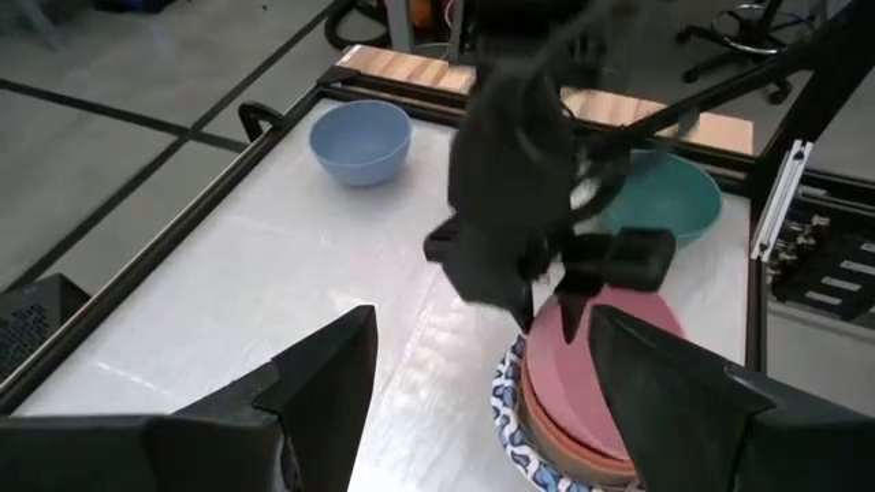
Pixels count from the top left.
Straight-line range from the fingertips to the orange bowl @ (603, 470): 29cm.
Straight-line range from the fingertips to the pink bowl @ (561, 366): 28cm.
